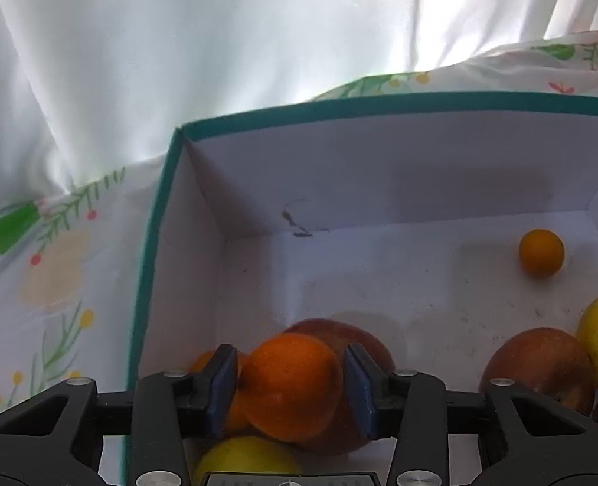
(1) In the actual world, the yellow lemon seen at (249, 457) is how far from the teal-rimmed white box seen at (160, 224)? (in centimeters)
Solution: Approximately 11.1 cm.
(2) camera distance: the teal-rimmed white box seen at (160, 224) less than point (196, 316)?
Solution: yes
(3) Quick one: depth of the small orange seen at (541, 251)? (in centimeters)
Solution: I'd say 24.7 cm.
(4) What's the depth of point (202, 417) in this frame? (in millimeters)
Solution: Depth: 95 mm.
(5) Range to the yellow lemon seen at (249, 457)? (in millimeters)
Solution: 173 mm or so.
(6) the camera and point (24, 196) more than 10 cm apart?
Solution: yes
